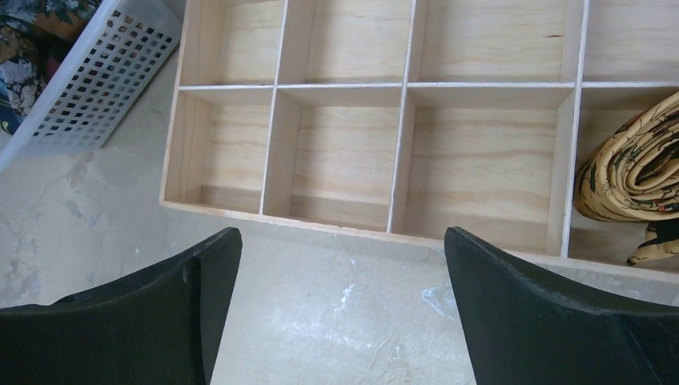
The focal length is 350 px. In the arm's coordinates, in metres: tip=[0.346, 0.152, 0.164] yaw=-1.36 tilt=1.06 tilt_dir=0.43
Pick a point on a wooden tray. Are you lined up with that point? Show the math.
Wooden tray: pixel (385, 119)
Where the gripper would land if lowered straight down: (397, 235)
Error right in the image ≈ -0.018 m
Error up in the image ≈ 0.100 m
Image right, in the arm's axes = (cos(yaw), sin(yaw)) = (cos(-1.36), sin(-1.36)) = (0.209, -0.978)
Image up, in the arm's axes = (-sin(yaw), cos(yaw)) = (0.978, 0.209)
Move = error right × image right + error up × image up = -0.018 × (0.209, -0.978) + 0.100 × (0.978, 0.209) = (0.094, 0.039) m
Target = tip + move = (0.346, 0.152) + (0.094, 0.039) = (0.440, 0.191) m
Distance to move = √(0.094² + 0.039²) = 0.102 m
Lined up (within 0.02 m)? 0.102 ≥ 0.02, so no
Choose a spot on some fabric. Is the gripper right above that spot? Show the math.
Fabric: pixel (628, 174)
Where the gripper would land if lowered straight down: (397, 235)
Error right in the image ≈ 0.140 m
Error up in the image ≈ 0.036 m
Image right, in the arm's axes = (cos(yaw), sin(yaw)) = (cos(-1.36), sin(-1.36)) = (0.209, -0.978)
Image up, in the arm's axes = (-sin(yaw), cos(yaw)) = (0.978, 0.209)
Move = error right × image right + error up × image up = 0.140 × (0.209, -0.978) + 0.036 × (0.978, 0.209) = (0.064, -0.129) m
Target = tip + move = (0.346, 0.152) + (0.064, -0.129) = (0.410, 0.023) m
Distance to move = √(0.064² + (-0.129)²) = 0.144 m
Lined up (within 0.02 m)? 0.144 ≥ 0.02, so no
